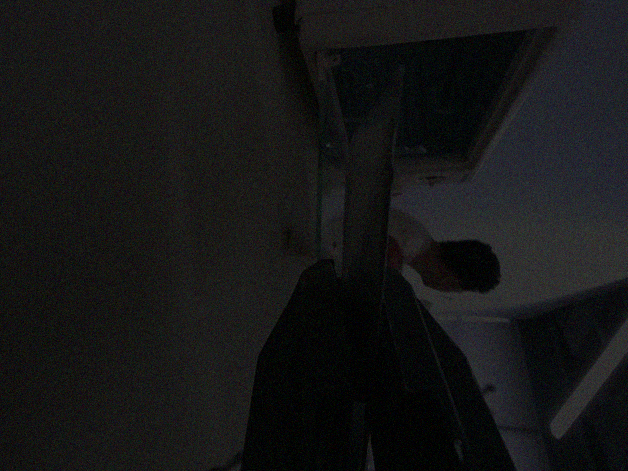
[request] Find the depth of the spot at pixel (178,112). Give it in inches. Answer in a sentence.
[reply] Its depth is about 5.7 inches.
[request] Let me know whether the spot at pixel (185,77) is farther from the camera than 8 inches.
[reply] No
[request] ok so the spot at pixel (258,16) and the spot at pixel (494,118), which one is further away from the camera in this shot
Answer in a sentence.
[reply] The spot at pixel (494,118) is further.
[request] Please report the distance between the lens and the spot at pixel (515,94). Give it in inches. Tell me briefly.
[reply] Roughly 15.2 inches.
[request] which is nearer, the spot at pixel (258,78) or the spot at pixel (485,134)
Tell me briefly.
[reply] The spot at pixel (258,78).
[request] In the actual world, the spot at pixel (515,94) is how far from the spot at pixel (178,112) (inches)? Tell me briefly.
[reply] Approximately 14.3 inches.
